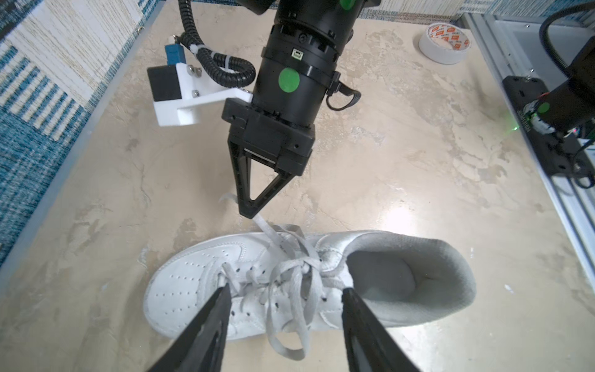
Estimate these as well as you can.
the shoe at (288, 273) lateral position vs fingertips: 0.4 cm to the right
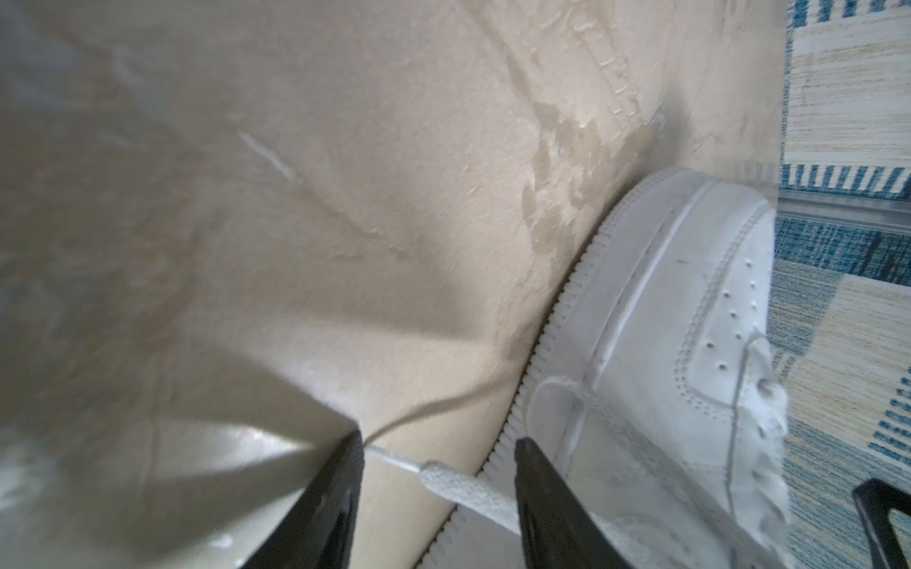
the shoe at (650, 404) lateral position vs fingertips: 7.7 cm to the right
